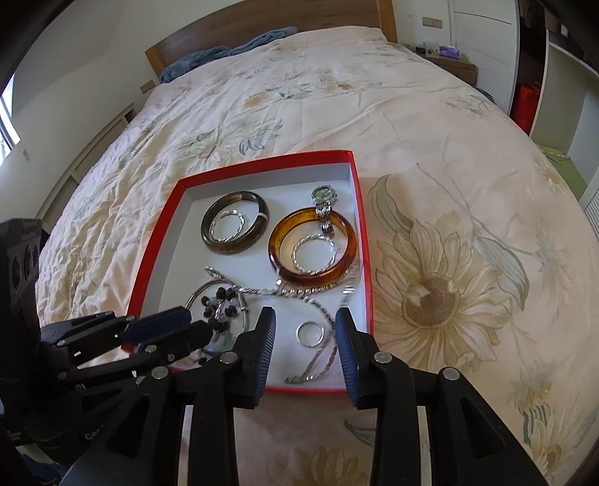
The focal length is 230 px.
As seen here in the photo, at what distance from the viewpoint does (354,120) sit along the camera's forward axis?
0.905 ft

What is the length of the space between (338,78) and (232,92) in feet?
1.04

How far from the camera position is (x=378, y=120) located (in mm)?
266

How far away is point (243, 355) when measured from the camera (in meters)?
0.08

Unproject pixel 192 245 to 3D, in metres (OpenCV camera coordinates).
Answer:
(-0.124, -0.011, 0.232)

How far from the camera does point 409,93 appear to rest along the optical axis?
307 millimetres

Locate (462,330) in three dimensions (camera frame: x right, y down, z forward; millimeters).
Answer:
(111, 53, 129)

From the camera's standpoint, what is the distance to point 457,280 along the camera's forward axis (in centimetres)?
14.9

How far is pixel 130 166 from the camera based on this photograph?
390 mm

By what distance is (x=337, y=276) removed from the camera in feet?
0.58

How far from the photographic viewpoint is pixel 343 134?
26.4 cm

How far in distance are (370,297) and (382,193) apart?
118 mm

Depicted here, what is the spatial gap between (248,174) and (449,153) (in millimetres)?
230

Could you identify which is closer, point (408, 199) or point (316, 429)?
point (316, 429)

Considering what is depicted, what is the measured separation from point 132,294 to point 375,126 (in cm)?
33.8

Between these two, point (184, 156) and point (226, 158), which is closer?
point (226, 158)

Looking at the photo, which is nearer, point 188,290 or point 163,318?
point 163,318
